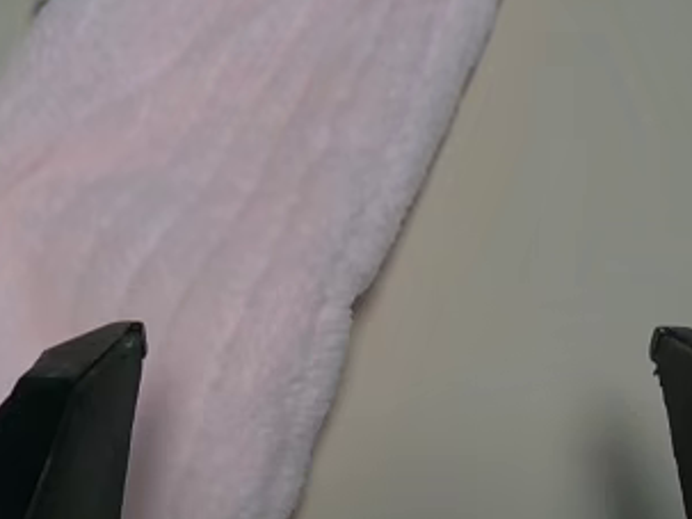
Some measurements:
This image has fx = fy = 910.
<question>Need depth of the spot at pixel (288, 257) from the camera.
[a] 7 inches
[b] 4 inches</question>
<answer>a</answer>
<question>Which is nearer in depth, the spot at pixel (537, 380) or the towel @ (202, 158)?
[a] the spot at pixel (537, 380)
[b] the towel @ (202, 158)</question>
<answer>a</answer>
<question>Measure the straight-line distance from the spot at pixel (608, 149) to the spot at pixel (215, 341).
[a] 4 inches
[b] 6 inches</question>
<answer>a</answer>
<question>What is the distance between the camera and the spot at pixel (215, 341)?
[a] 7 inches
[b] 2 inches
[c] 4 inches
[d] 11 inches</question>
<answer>a</answer>
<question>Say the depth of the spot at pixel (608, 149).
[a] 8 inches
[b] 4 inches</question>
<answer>a</answer>
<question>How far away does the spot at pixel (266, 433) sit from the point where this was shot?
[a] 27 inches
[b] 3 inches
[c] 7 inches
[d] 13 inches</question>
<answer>c</answer>
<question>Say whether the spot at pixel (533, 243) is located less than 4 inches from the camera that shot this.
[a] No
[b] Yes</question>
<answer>a</answer>
